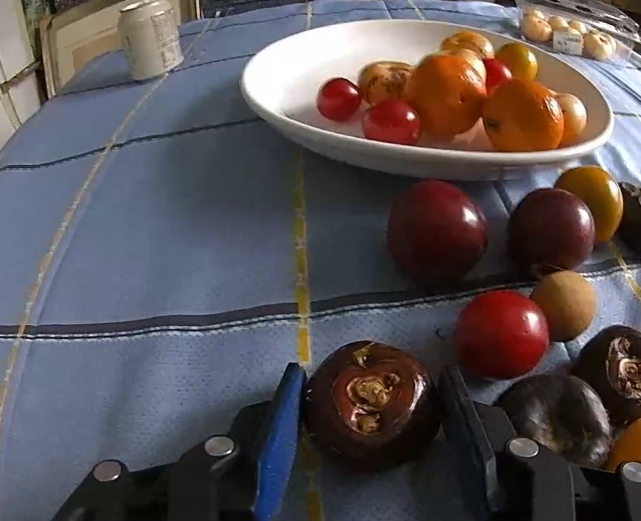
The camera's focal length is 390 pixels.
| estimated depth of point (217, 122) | 0.27 meters |
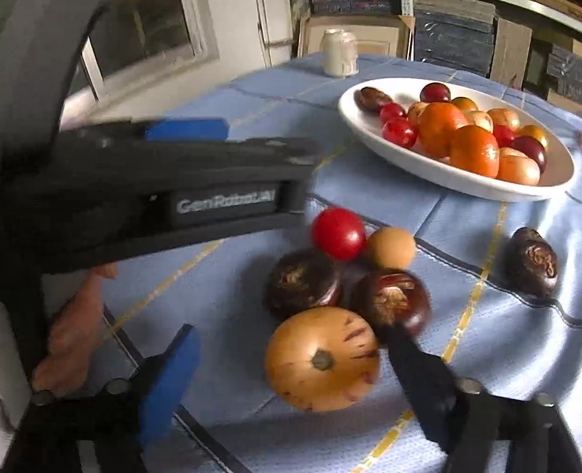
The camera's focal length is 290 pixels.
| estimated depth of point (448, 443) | 0.05 meters |
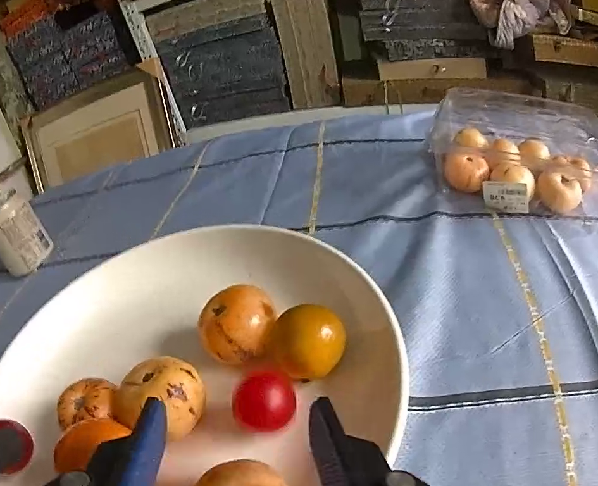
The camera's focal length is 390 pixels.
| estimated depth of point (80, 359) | 0.23 meters |
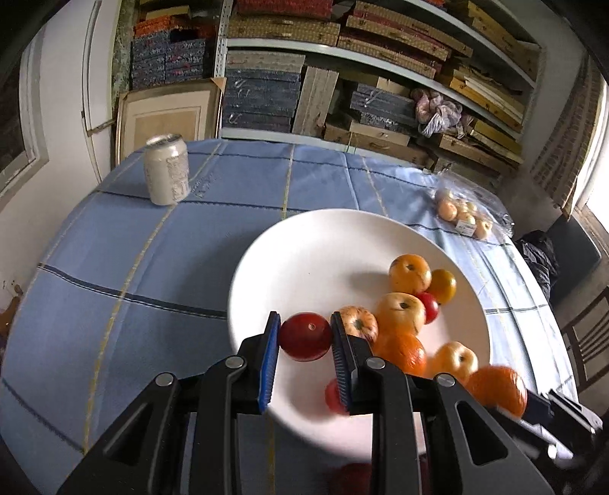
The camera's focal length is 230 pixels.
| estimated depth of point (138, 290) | 0.19 meters |
